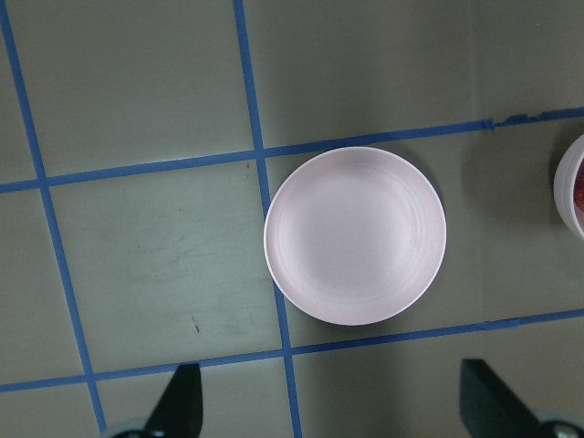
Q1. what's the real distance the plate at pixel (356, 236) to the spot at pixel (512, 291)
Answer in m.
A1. 0.20m

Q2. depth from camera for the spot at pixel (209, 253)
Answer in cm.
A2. 49cm

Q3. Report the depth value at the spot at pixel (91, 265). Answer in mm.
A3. 486mm

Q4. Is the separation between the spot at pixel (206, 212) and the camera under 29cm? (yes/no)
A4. No

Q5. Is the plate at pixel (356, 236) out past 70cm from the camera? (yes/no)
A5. No

